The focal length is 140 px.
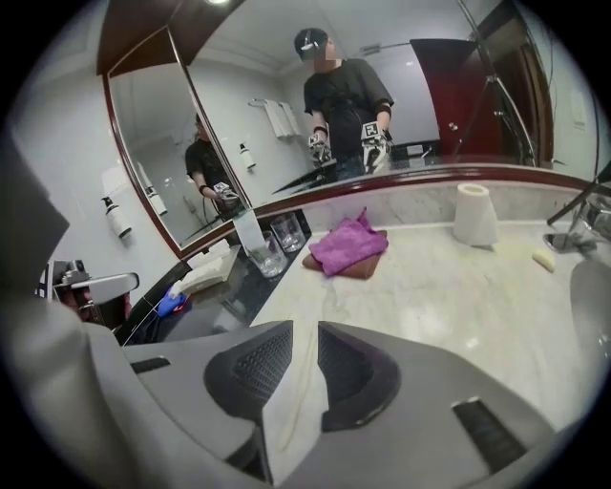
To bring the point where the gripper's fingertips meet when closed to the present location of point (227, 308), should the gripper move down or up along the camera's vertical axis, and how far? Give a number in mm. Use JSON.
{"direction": "down", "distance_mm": 94}

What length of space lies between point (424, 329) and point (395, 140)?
2.455 m

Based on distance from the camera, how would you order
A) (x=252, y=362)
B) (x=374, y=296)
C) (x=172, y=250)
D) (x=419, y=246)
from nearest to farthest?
(x=252, y=362)
(x=374, y=296)
(x=419, y=246)
(x=172, y=250)

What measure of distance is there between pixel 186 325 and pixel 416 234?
25.25 inches

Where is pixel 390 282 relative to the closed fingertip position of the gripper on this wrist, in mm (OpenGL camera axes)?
(150, -4, -116)

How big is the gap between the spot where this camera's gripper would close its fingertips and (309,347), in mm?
121

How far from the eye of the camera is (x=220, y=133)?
0.652m

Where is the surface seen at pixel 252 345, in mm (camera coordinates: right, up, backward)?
(-29, -51, -65)

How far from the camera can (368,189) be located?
0.997ft

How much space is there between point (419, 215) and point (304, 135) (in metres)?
1.706

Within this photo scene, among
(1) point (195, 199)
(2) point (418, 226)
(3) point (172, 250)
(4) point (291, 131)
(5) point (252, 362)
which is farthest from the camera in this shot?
(1) point (195, 199)

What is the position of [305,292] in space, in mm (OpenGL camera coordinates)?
(-2, -86, -277)

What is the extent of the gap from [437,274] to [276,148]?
135.1 cm

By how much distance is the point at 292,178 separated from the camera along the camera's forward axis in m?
1.276

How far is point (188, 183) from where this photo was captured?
4.359ft

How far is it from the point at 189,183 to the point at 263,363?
6.689ft

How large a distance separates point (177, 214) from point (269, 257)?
5.530 ft

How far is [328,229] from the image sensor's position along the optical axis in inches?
16.80

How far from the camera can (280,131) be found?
105.2 centimetres

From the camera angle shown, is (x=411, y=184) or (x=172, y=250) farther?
(x=172, y=250)

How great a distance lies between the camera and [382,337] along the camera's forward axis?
0.073 metres

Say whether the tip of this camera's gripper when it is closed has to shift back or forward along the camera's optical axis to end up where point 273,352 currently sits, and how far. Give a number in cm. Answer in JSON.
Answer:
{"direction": "back", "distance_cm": 2.5}

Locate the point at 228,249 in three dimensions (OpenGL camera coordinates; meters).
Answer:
(-0.301, -0.003, -0.514)

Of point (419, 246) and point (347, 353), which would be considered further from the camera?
point (419, 246)

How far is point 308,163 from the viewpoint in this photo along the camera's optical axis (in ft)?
5.042

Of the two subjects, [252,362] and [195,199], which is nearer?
[252,362]

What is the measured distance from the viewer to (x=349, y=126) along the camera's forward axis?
68.7 cm
